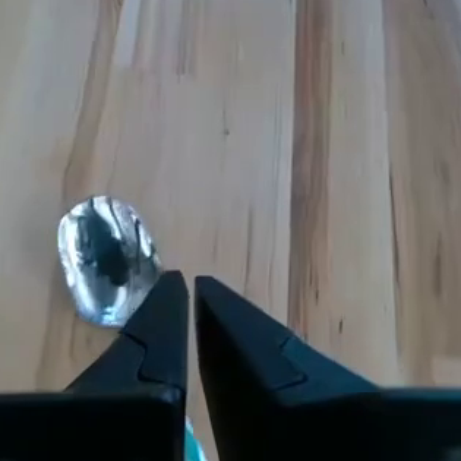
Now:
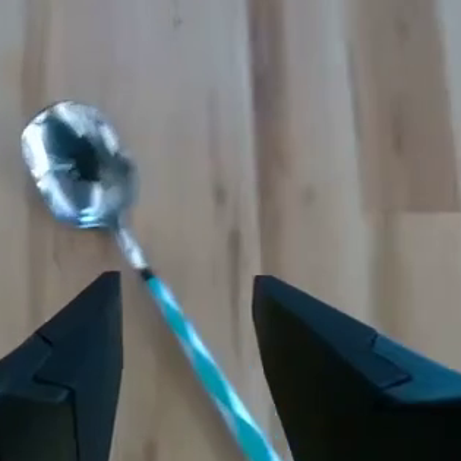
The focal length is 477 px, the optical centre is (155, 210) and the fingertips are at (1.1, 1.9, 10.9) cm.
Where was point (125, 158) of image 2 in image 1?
[155, 262]
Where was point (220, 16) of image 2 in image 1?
[266, 135]
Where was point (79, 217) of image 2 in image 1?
[101, 314]
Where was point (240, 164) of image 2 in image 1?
[274, 285]
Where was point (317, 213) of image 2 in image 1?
[349, 346]
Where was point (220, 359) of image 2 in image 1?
out of view
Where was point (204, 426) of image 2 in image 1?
out of view
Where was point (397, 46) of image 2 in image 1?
[439, 188]
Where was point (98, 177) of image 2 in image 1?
[127, 278]
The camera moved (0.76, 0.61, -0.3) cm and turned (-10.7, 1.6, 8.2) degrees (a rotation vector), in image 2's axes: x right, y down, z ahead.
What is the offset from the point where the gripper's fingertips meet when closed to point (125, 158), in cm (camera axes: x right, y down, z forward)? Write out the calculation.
Match in image 1: (155, 262)
Lens distortion: small
With the camera's turn undone = (155, 262) rotated by (10.7, -1.6, -8.2) degrees = (143, 173)
Disparity in x = 143 - 125 = 18 px
Pixels from centre = 143 - 155 = -12 px
Depth = (focal length * move right - pixels from centre * move ahead) / disparity = (477 * 0.76 - (-12) * (-0.3)) / 18 = (362.52 - 3.6) / 18 = 358.92 / 18 = 19.9 cm
Right of the camera = (x - centre x) * depth / focal length = (125 - 155) * 19.9 / 477 = -1.3 cm
Down from the camera = (y - centre y) * depth / focal length = (158 - 210) * 19.9 / 477 = -2.2 cm
From the fingertips = (right, down, depth) - fingertips = (-1.3, -2.2, 19.9) - (1.1, 1.9, 10.9) = (-2.4, -4.1, 9.0) cm
Between the fingers? no
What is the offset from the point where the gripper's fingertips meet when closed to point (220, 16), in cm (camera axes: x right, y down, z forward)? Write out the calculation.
Match in image 1: (266, 135)
Lens distortion: small
With the camera's turn undone = (266, 135) rotated by (10.7, -1.6, -8.2) degrees = (239, 26)
Disparity in x = 239 - 220 = 19 px
Pixels from centre = 239 - 155 = 84 px
Depth = (focal length * move right - pixels from centre * move ahead) / disparity = (477 * 0.76 - 84 * (-0.3)) / 19 = (362.52 - (-25.2)) / 19 = 387.72 / 19 = 20.4 cm
Right of the camera = (x - centre x) * depth / focal length = (220 - 155) * 20.4 / 477 = 2.8 cm
Down from the camera = (y - centre y) * depth / focal length = (16 - 210) * 20.4 / 477 = -8.3 cm
From the fingertips = (right, down, depth) - fingertips = (2.8, -8.3, 20.4) - (1.1, 1.9, 10.9) = (1.7, -10.2, 9.5) cm
Between the fingers? no
